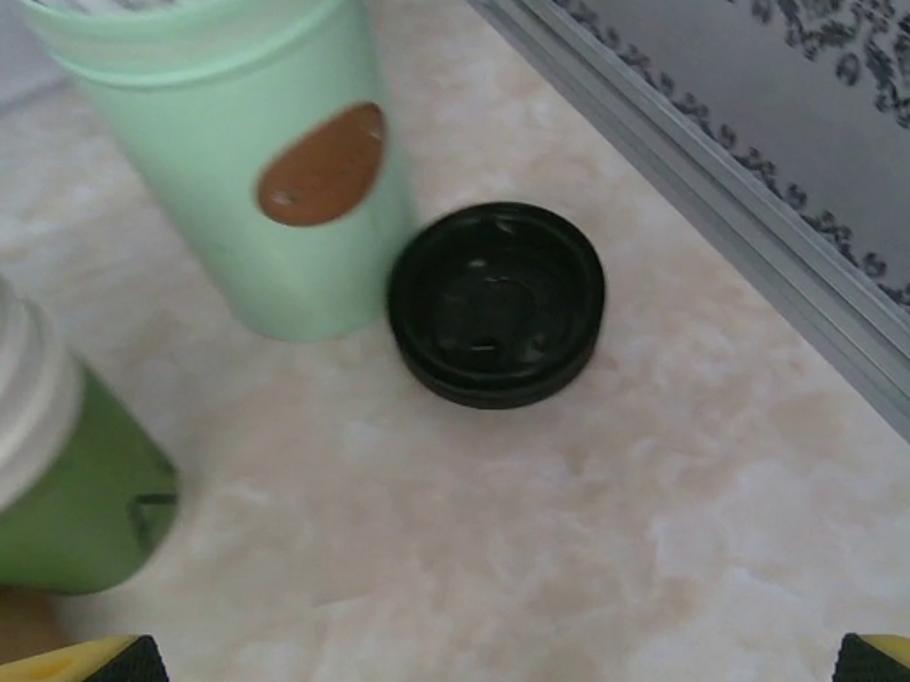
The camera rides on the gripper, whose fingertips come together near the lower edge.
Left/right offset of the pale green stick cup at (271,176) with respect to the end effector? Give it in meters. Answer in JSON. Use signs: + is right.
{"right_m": -0.078}
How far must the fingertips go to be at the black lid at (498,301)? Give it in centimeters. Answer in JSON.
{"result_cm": 21.9}
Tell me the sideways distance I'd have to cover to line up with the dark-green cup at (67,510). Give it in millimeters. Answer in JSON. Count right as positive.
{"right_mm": -134}
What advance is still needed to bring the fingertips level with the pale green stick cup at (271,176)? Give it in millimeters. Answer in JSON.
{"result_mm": 182}
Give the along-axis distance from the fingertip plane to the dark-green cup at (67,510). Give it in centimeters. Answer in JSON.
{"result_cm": 11.1}
